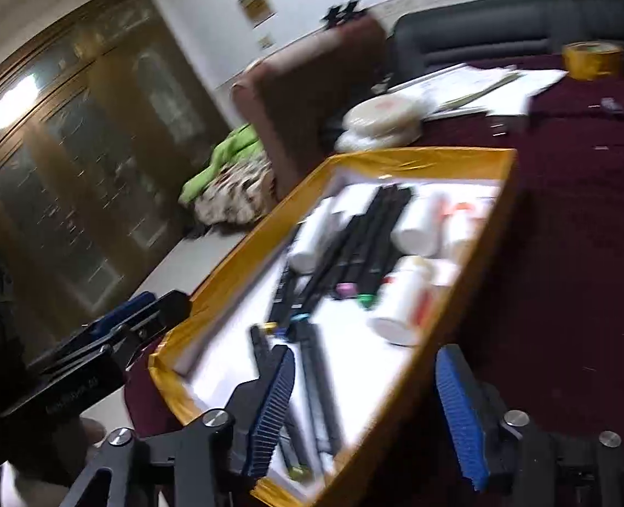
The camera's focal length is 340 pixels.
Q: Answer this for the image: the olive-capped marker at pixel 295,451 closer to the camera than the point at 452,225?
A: Yep.
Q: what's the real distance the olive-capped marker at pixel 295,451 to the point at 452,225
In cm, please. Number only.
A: 19.3
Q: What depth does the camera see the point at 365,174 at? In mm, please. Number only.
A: 381
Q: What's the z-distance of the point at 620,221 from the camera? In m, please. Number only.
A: 0.176
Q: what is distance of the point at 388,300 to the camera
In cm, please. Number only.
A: 20.1
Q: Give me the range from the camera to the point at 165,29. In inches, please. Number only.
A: 100.3
